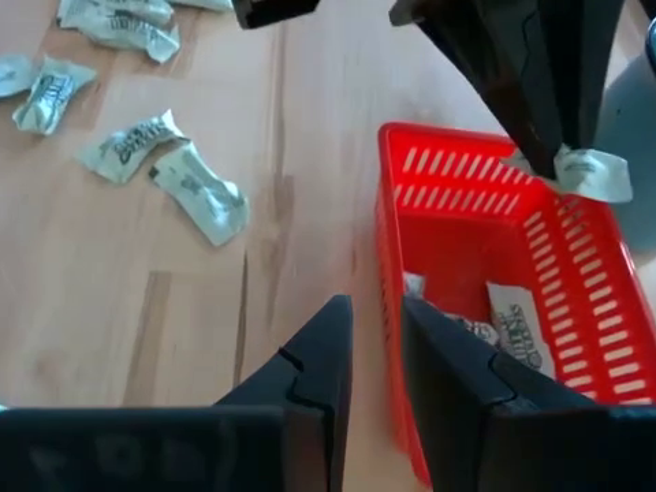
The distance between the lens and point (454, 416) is 0.074m.
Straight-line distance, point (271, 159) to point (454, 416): 0.205m.
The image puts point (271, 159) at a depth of 0.256m.
